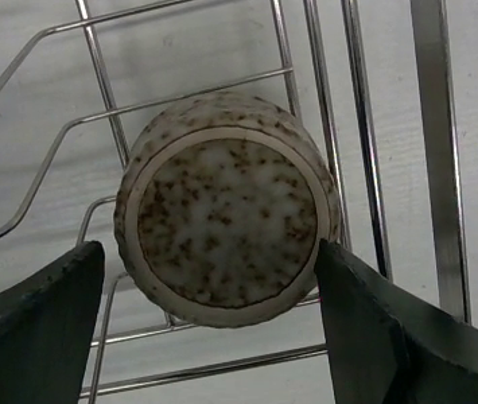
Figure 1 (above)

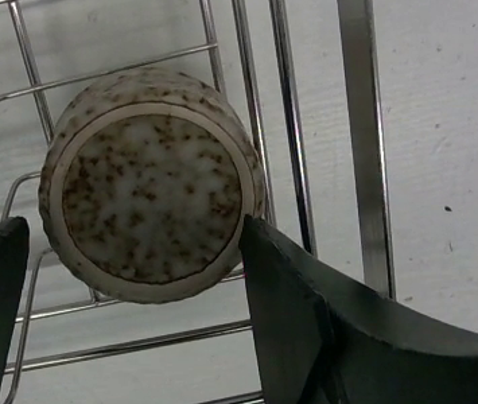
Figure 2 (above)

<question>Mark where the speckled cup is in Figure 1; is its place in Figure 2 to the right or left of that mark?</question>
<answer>Left.</answer>
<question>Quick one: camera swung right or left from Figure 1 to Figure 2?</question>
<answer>Right.</answer>
